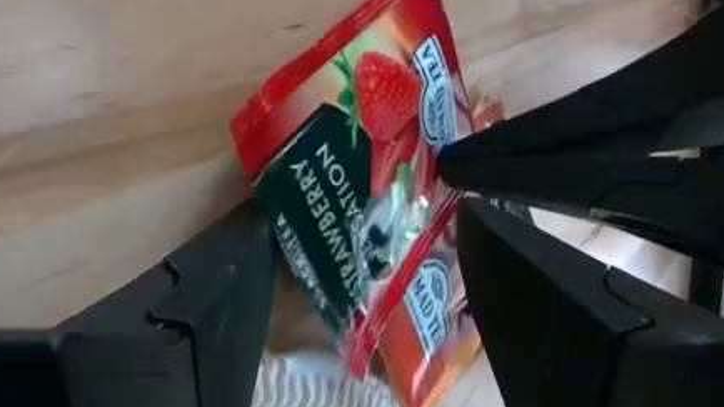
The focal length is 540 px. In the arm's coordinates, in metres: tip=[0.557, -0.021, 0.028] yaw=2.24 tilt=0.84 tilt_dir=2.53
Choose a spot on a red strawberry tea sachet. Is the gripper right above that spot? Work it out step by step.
Red strawberry tea sachet: at (351, 117)
Where the gripper would land: (354, 218)
Error right in the picture ≈ 0.000 m
Error up in the picture ≈ 0.021 m
Picture right, in the arm's axes = (cos(yaw), sin(yaw)) = (cos(2.24), sin(2.24)) = (-0.620, 0.784)
Picture up, in the arm's axes = (-sin(yaw), cos(yaw)) = (-0.784, -0.620)
Move = error right * picture right + error up * picture up = 0.000 * (-0.620, 0.784) + 0.021 * (-0.784, -0.620) = (-0.016, -0.013) m
New position = tip + move = (0.557, -0.021) + (-0.016, -0.013) = (0.541, -0.034) m
Distance to move = sqrt((-0.016)^2 + (-0.013)^2) = 0.021 m
Lined up (within 0.02 m)? 0.021 >= 0.02, so no
